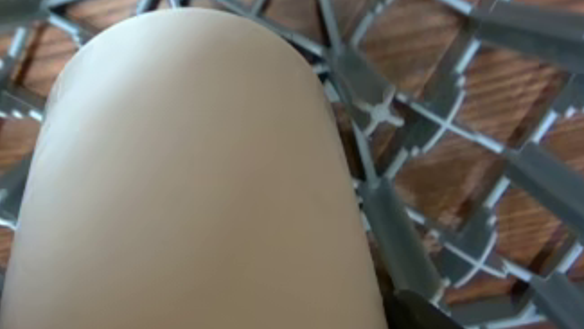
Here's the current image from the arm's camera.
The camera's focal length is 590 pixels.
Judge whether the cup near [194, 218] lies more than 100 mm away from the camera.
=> No
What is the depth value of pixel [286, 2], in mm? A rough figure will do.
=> 208 mm
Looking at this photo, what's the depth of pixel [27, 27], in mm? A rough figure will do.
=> 201 mm
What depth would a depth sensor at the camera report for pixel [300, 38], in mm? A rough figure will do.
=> 210 mm
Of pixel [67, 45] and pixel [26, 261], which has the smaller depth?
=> Pixel [26, 261]
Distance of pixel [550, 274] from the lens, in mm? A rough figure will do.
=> 238 mm
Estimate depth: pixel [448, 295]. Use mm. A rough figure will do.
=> 253 mm
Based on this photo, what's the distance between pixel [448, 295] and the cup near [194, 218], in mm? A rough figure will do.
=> 197 mm
